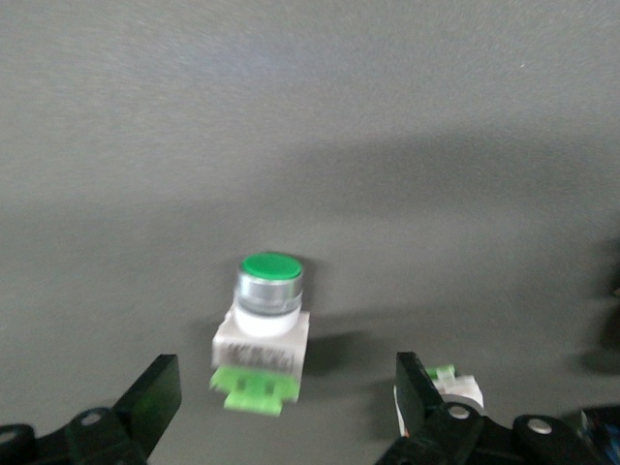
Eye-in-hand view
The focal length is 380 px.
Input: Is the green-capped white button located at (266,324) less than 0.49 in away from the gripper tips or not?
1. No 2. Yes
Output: 1.
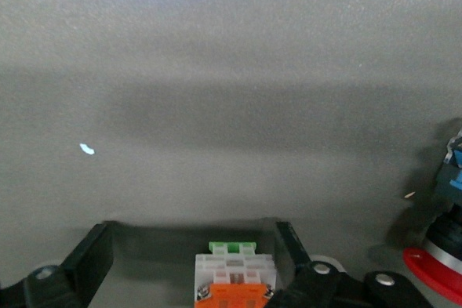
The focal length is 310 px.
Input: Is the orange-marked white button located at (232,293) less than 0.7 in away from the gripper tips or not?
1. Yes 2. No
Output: 2.
